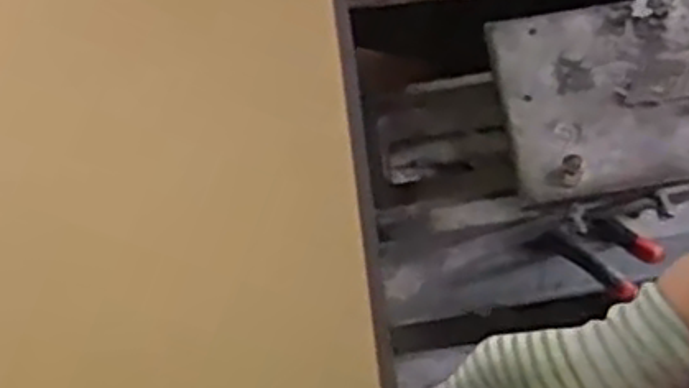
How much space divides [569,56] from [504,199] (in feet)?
0.37

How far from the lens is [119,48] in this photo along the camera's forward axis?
1369mm

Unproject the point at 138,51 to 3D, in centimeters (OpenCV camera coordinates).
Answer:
(-26.4, -18.6, 137.8)

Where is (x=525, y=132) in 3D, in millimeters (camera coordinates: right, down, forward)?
(123, -42, 700)

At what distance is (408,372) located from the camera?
0.69 metres

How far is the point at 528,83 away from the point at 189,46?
0.75 meters

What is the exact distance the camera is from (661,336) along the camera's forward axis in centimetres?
44.7

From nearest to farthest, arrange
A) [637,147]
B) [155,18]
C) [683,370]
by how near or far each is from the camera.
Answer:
[683,370]
[637,147]
[155,18]

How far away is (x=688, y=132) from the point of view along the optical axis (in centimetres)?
68.4

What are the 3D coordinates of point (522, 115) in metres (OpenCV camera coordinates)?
(0.122, -0.054, 0.704)

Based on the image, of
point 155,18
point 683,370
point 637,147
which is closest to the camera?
point 683,370

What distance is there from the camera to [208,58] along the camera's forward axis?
139.5cm

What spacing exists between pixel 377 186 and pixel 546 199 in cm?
11.9

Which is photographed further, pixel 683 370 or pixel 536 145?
pixel 536 145

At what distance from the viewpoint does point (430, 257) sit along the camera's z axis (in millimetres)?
748

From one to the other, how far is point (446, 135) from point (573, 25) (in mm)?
124

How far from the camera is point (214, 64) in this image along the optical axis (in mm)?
1403

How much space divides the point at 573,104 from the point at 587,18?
0.242ft

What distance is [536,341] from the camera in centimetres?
46.6

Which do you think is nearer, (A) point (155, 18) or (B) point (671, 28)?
(B) point (671, 28)

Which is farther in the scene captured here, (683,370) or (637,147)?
(637,147)

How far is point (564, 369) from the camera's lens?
1.482ft

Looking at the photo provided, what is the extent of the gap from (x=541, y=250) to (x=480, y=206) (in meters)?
0.14
